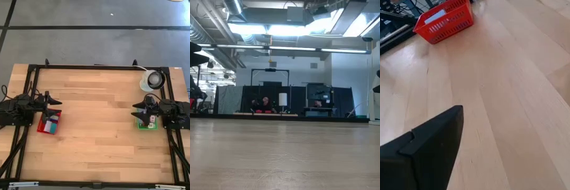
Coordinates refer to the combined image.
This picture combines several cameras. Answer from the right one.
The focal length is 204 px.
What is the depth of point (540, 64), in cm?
30.0
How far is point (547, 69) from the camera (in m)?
0.286
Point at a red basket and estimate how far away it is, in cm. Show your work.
Position in the image: (444, 20)
Opposite edges: (419, 34), (470, 6)
Size in the image = √((470 − 419)² + (34 − 6)²) = 58 px
Real size ≈ 14.5 cm
Distance from the camera = focal length × real size / size in the image = 204 × 14.5 / 58 = 51.0 cm
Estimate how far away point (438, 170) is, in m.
0.077
